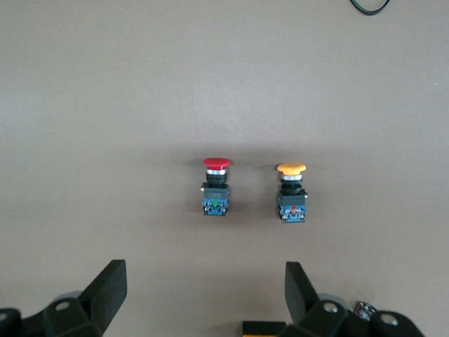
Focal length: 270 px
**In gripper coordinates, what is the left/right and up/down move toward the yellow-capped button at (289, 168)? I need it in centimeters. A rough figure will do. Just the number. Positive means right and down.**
(+10, -4)

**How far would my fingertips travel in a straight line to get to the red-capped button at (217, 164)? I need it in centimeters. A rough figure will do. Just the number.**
22

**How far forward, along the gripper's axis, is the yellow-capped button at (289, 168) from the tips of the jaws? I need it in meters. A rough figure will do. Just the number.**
0.21

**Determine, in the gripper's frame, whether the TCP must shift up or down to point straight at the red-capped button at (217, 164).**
up

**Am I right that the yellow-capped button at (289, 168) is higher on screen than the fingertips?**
yes

